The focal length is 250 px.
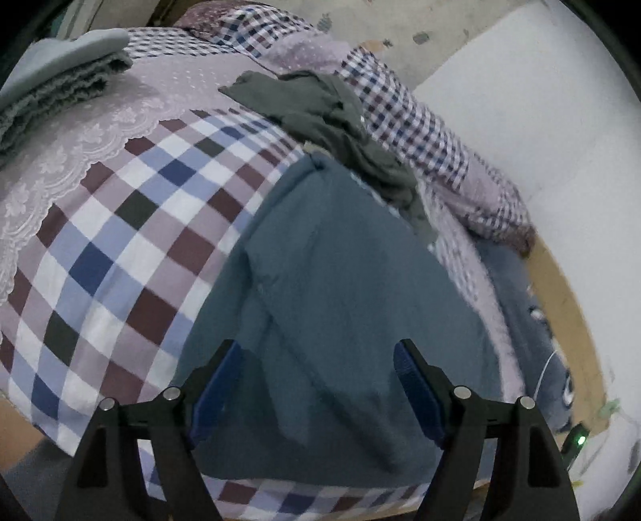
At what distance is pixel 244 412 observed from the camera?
0.105 m

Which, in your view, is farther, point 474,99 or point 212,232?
point 474,99

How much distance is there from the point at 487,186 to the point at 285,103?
937 mm

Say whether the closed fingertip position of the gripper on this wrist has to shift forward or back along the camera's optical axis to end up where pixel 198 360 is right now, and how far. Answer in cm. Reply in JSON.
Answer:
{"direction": "back", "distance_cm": 2.7}

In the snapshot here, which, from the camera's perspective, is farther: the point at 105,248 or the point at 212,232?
the point at 212,232

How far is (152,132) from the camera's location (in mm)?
140

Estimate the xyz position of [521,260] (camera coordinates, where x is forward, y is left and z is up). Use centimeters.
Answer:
(96.2, -110.0, 8.4)

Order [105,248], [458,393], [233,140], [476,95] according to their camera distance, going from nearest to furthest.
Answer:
[458,393] < [105,248] < [233,140] < [476,95]

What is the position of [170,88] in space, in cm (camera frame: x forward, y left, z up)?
(19.1, 17.6, 22.7)

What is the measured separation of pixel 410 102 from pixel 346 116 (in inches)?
22.02

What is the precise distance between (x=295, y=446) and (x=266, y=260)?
0.357 feet

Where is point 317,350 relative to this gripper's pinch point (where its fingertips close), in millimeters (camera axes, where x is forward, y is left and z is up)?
(12, -1, -10)

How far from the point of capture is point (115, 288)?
93 millimetres

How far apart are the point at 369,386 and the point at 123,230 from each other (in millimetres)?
181

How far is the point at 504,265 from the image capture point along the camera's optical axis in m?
0.889

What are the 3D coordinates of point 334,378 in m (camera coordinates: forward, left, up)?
(0.139, -0.011, -0.062)

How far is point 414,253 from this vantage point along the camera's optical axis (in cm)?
29.8

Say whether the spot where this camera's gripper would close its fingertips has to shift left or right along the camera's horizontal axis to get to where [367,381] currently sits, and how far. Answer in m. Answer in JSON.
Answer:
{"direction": "right", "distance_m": 0.035}

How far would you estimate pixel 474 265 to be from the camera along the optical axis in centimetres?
73.3

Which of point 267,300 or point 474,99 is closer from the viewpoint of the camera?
point 267,300

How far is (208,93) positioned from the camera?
0.246 metres

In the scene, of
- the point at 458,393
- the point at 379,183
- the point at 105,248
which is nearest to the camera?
the point at 458,393

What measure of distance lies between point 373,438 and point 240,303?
11.9 cm

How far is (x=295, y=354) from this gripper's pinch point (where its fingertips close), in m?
0.015

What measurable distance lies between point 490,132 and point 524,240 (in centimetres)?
63.5

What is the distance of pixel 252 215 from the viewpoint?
6.71 inches

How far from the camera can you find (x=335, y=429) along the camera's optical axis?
124mm
